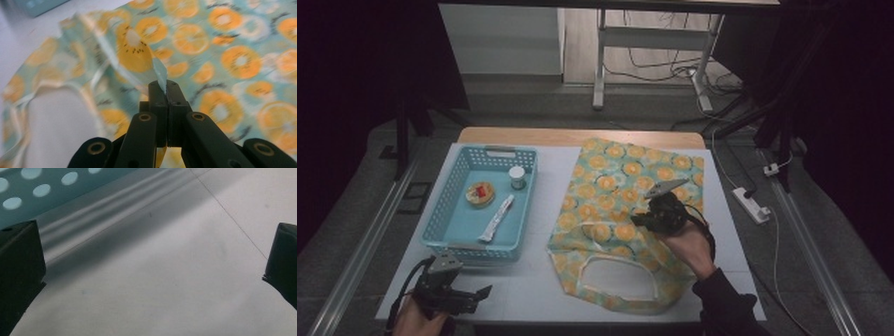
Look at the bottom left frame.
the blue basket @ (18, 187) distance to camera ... 10.0cm.
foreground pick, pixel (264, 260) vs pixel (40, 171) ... Pixel (40, 171).
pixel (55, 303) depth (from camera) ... 11.7cm.
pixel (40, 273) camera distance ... 8.3cm.
